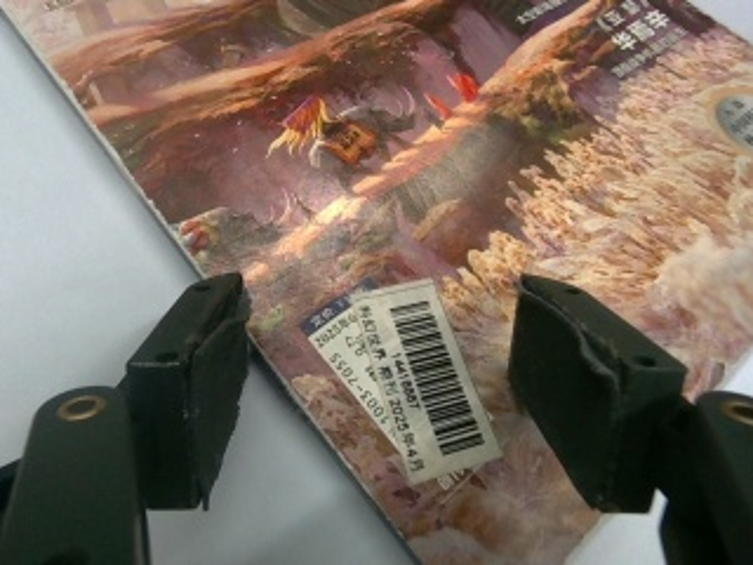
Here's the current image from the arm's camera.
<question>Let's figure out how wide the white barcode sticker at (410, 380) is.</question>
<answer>About 2.0 cm.</answer>
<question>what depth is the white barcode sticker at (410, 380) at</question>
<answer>About 11.0 cm.</answer>
